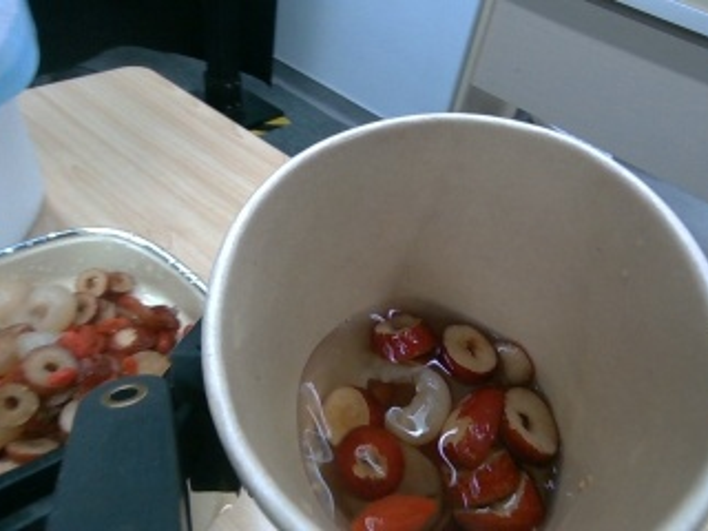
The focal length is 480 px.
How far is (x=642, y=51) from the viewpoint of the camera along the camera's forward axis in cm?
110.2

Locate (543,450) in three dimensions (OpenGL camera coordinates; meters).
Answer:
(0.044, -0.043, -0.107)

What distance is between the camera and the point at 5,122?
37.1 cm

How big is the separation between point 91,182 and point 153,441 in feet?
1.625

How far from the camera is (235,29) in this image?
5.112 feet

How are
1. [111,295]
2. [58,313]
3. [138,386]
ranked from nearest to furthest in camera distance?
[138,386], [58,313], [111,295]

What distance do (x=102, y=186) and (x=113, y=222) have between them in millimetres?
54

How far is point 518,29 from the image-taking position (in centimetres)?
128.5

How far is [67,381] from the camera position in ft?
0.624

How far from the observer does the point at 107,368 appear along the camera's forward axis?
0.665 ft

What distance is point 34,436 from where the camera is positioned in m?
0.198

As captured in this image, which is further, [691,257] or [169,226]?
[169,226]

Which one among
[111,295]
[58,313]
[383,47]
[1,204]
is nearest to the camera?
[58,313]

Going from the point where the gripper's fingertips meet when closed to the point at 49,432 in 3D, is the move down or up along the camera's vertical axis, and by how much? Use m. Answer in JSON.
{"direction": "down", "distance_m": 0.059}

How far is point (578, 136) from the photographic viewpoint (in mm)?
1310

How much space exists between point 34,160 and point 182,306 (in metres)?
0.275

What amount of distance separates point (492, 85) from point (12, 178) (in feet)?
4.343

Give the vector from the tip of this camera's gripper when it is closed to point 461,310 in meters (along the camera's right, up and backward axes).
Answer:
(0.014, -0.007, -0.030)

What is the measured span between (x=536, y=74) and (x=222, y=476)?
4.788 ft

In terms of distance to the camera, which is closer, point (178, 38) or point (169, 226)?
point (169, 226)

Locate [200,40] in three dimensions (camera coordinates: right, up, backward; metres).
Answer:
(-0.529, 0.781, -1.715)

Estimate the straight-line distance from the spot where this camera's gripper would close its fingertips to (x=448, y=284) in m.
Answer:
0.025

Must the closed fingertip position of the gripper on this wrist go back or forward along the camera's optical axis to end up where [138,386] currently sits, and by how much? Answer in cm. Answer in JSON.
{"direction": "back", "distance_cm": 4.2}

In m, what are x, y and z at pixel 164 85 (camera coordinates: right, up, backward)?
(-0.241, 0.232, -0.639)

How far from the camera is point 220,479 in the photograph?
7.5 cm

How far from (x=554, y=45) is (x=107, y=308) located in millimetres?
1344

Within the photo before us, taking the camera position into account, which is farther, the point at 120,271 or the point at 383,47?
the point at 383,47
